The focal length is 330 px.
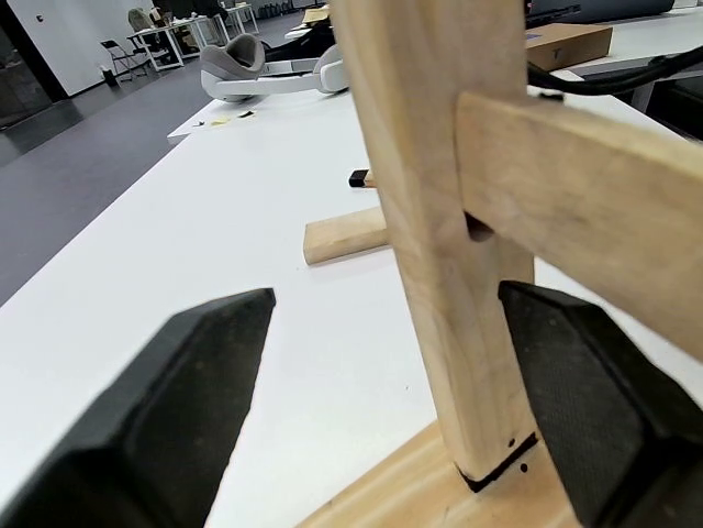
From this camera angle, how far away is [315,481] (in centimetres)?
16.6

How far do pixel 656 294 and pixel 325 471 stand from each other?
6.37 inches

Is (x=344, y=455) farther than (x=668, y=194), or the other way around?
(x=344, y=455)

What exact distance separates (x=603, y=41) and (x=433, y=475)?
826mm

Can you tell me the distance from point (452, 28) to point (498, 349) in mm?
91

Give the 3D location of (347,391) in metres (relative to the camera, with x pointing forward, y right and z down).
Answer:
(0.203, -0.010, 0.067)

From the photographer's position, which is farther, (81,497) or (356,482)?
(356,482)

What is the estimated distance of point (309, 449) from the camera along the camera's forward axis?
0.587 ft

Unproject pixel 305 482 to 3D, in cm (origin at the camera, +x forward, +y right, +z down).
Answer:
(16.7, -2.9, 10.1)

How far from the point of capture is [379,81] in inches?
2.81

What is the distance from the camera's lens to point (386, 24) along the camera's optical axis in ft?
0.217

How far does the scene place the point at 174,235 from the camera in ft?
1.242

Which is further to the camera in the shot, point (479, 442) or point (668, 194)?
point (479, 442)

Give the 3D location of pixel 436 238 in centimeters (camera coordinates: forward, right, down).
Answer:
(8.6, 1.9, -1.1)

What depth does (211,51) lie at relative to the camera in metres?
0.728

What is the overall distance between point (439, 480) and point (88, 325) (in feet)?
1.010

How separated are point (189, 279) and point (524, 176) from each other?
12.39 inches

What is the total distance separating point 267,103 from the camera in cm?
77.5

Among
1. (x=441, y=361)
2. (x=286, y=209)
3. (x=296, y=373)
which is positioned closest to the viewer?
(x=441, y=361)

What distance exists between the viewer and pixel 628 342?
60mm

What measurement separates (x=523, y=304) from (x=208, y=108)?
3.140 feet

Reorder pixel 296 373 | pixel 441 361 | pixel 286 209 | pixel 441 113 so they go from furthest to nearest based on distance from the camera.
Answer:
pixel 286 209 → pixel 296 373 → pixel 441 361 → pixel 441 113

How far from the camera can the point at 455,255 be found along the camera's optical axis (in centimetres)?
9.1
